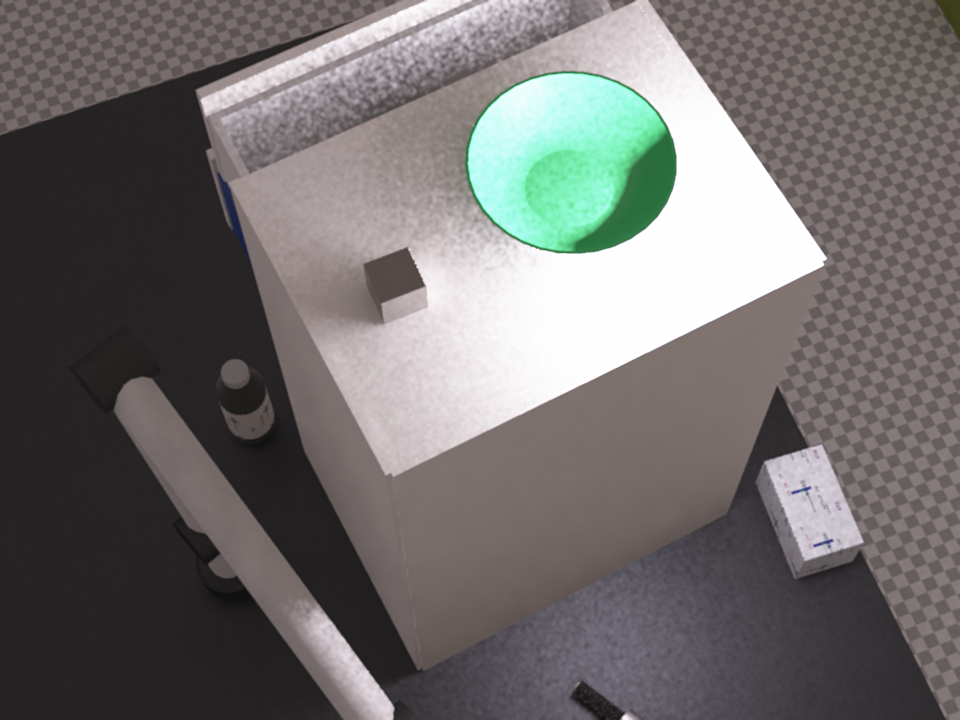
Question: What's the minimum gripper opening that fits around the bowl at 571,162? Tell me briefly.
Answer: Probably around 17 cm.

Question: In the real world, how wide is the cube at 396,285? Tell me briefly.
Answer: Probably around 4 cm.

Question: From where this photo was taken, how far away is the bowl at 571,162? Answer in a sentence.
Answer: The bowl at 571,162 sits about 140 cm away.

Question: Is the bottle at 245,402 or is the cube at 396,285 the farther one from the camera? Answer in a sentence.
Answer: The bottle is further away.

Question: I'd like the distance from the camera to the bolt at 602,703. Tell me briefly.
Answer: Close to 182 cm.

